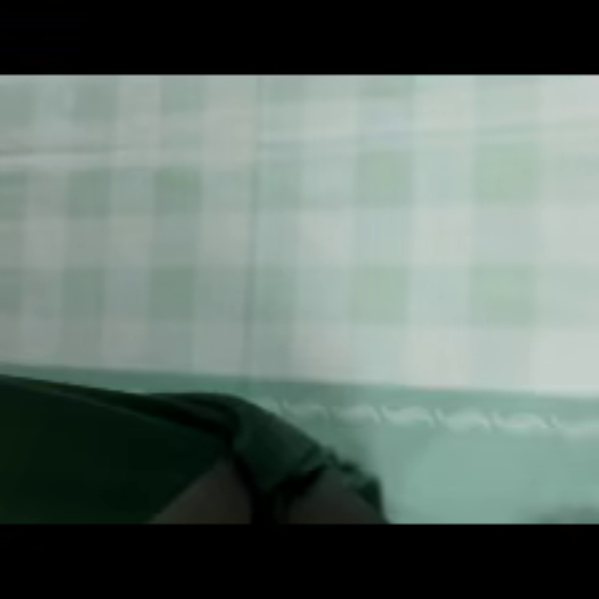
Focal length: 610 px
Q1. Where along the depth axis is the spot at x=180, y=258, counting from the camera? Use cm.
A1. 48.1

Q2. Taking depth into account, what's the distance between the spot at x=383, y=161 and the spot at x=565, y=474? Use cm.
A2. 24.4

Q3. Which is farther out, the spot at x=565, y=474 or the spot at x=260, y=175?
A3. spot at x=260, y=175

